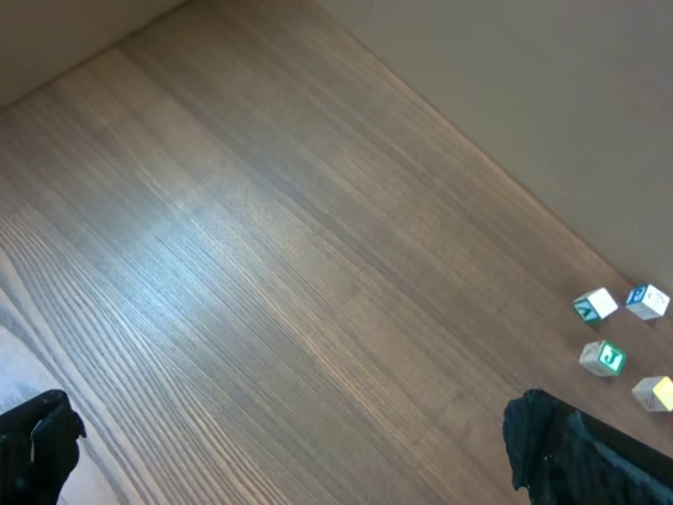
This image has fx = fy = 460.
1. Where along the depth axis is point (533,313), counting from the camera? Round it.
The depth of point (533,313) is 60 cm.
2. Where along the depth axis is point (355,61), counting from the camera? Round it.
The depth of point (355,61) is 69 cm.
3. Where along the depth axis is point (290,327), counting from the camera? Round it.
The depth of point (290,327) is 52 cm.
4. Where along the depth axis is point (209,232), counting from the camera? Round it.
The depth of point (209,232) is 54 cm.
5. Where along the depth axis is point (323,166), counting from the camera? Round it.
The depth of point (323,166) is 61 cm.
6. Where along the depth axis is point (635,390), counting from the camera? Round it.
The depth of point (635,390) is 58 cm.
